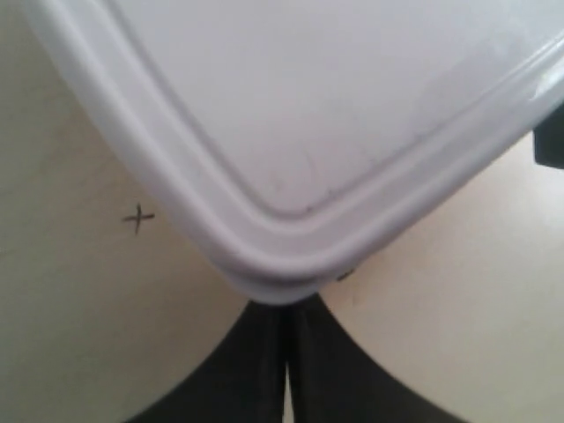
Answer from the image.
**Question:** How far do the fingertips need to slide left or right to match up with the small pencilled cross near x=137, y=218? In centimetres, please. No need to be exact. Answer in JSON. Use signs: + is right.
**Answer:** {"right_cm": -5}

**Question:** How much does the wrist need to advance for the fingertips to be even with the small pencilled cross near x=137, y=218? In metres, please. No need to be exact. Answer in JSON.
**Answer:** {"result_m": 0.03}

